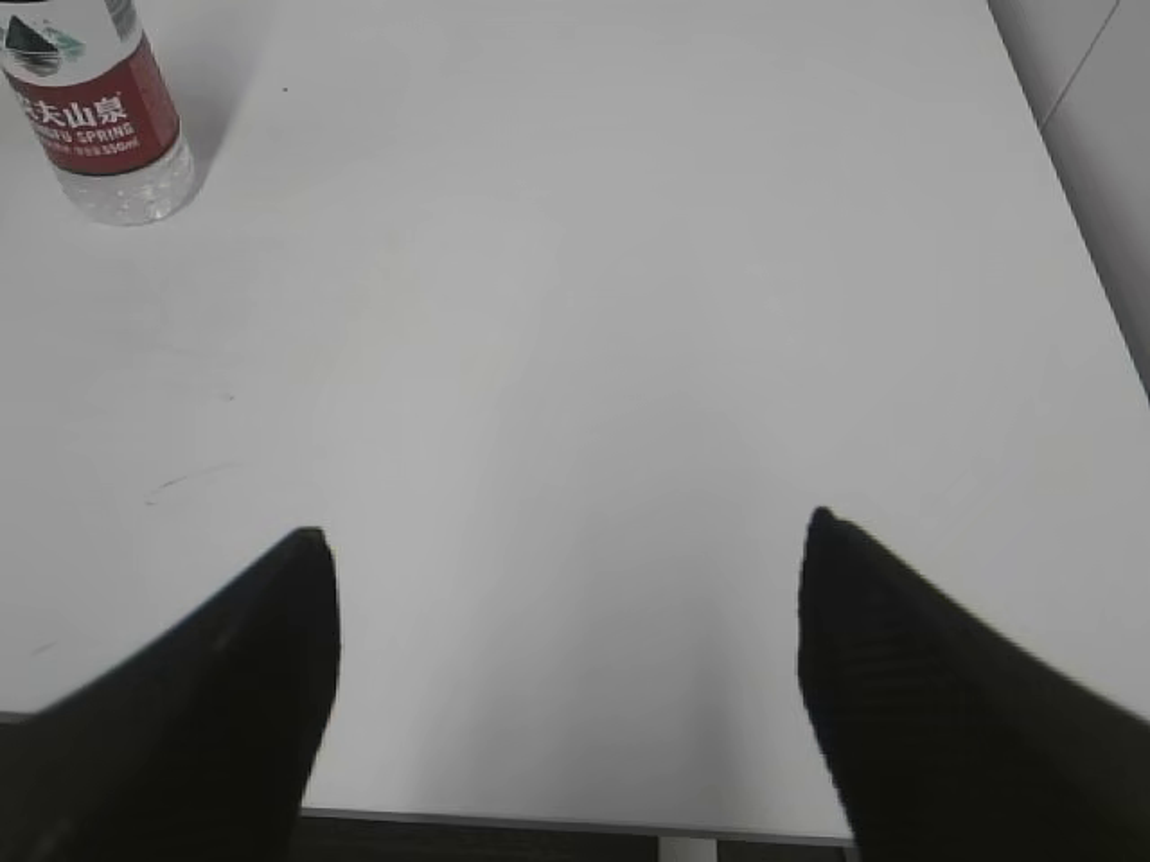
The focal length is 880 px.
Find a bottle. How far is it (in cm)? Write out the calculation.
Pixel: (101, 117)
Endpoints: (33, 129), (162, 77)
Span in pixels = √((162 - 33)² + (129 - 77)²) = 139 px
True span ≈ 6.2 cm
Depth = focal length · true span / span in pixels = 880 · 6.2 / 139 = 39.3 cm
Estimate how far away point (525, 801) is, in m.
0.294
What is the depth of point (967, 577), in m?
0.353
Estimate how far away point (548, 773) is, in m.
0.300
